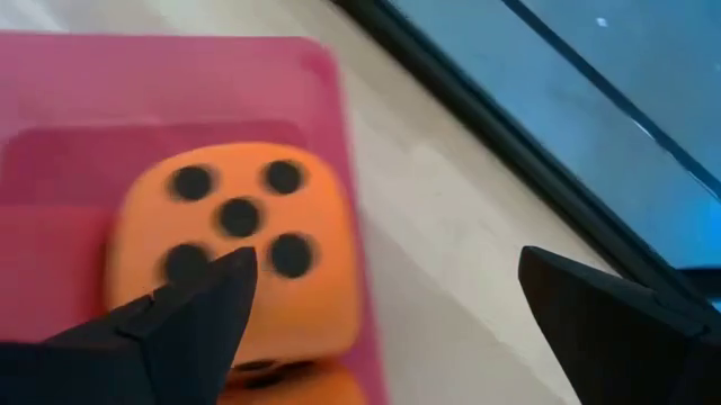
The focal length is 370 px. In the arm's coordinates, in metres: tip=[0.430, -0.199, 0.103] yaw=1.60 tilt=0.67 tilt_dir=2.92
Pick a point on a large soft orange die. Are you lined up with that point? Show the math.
Large soft orange die: at (227, 197)
Spot straight below the gripper: (340, 287)
Error right in the image: about -0.054 m
Error up in the image: about 0.026 m
Image right, in the arm's axes = (cos(yaw), sin(yaw)) = (cos(1.60), sin(1.60)) = (-0.029, 1.000)
Image up, in the arm's axes = (-sin(yaw), cos(yaw)) = (-1.000, -0.029)
Move = error right * image right + error up * image up = -0.054 * (-0.029, 1.000) + 0.026 * (-1.000, -0.029) = (-0.024, -0.055) m
New position = tip + move = (0.430, -0.199) + (-0.024, -0.055) = (0.406, -0.254) m
Length of the move = sqrt((-0.024)^2 + (-0.055)^2) = 0.060 m
Lined up (within 0.02 m)? 0.060 >= 0.02, so no
